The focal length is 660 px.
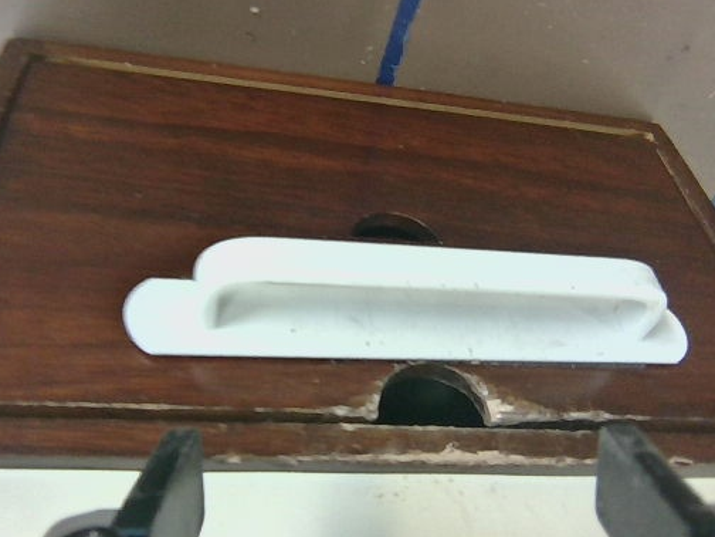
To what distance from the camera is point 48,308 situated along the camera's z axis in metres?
0.21

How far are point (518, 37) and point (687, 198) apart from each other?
0.389 ft

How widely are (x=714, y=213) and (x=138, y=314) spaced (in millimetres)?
282

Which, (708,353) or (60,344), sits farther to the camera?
(708,353)

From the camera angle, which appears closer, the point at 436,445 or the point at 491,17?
the point at 436,445

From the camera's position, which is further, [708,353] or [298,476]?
[708,353]

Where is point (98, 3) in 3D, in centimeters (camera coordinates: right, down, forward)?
(-11.7, -12.0, 29.9)

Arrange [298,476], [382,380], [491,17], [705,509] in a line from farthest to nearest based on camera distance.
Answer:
1. [491,17]
2. [382,380]
3. [298,476]
4. [705,509]

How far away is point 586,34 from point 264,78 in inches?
6.41

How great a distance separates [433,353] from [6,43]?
9.50 inches

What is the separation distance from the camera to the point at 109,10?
301 millimetres

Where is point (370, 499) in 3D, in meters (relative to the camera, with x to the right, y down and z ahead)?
(0.004, 0.069, 0.199)

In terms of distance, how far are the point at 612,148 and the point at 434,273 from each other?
0.19 meters

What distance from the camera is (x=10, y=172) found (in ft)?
0.83

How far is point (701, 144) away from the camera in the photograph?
39.4 centimetres

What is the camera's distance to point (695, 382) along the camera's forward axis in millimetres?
254

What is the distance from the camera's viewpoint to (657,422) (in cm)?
23.7

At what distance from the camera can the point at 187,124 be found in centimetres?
29.4

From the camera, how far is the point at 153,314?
21.3cm

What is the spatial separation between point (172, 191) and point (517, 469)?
0.544 feet

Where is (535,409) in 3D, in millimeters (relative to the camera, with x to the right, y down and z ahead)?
(61, 48, 227)

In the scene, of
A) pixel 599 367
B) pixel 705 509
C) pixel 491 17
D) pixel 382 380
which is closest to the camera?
pixel 705 509

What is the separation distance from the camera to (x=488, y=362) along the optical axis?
0.24m
